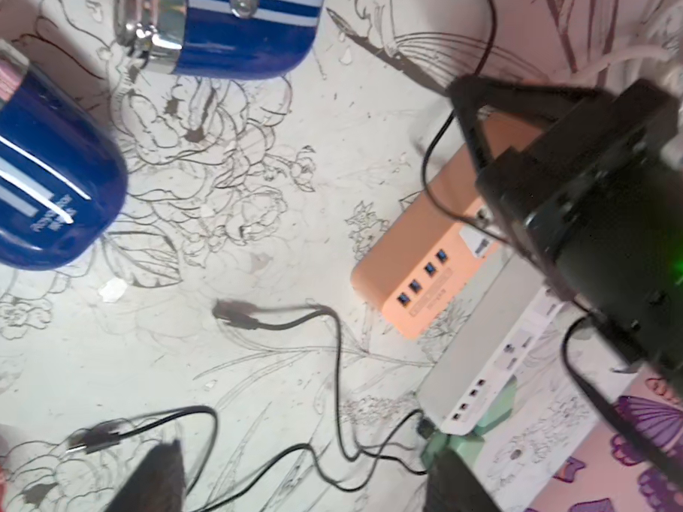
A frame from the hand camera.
Of the surface at 533,377 and the surface at 388,261, the shallower in depth is the surface at 388,261.
The surface at 198,170 appears at a camera distance of 21 centimeters.
Checking the surface at 494,184 against the surface at 54,467, the one with less depth is the surface at 494,184.
Looking through the camera, the surface at 77,238 is about 17 centimeters away.
By my estimate, the surface at 77,354 is 23 centimeters from the camera.
The Euclidean distance from the surface at 533,377 to the surface at 388,261 measures 32 centimeters.
